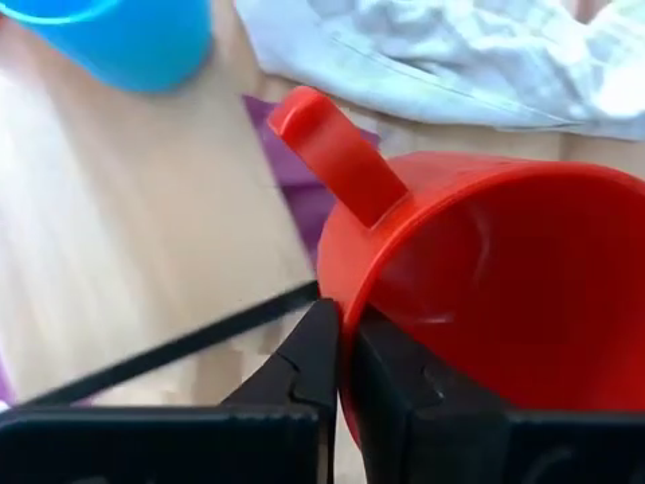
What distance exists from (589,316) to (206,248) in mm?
181

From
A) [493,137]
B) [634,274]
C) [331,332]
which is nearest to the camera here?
[331,332]

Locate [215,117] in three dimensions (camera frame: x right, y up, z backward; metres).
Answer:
(-0.062, 0.071, -0.249)

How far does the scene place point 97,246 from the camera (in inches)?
9.46

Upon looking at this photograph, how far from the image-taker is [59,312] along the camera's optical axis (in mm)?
238

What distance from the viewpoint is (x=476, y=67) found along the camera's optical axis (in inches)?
14.16

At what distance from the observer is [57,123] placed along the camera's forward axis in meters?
0.253

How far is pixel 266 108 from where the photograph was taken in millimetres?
390

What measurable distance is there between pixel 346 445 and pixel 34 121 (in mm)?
343

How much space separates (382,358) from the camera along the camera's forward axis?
74 mm

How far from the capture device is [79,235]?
0.793ft

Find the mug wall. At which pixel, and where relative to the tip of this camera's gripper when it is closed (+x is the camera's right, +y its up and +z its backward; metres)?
(508,284), offset (0.058, 0.005, -0.043)

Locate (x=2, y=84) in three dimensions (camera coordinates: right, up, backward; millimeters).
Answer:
(-195, 96, -257)

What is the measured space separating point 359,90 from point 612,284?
0.303 m

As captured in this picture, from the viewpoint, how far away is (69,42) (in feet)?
0.591

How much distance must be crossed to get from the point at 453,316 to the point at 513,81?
26.9cm

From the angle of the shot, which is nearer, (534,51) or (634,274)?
(634,274)

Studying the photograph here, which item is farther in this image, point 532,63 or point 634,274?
point 532,63
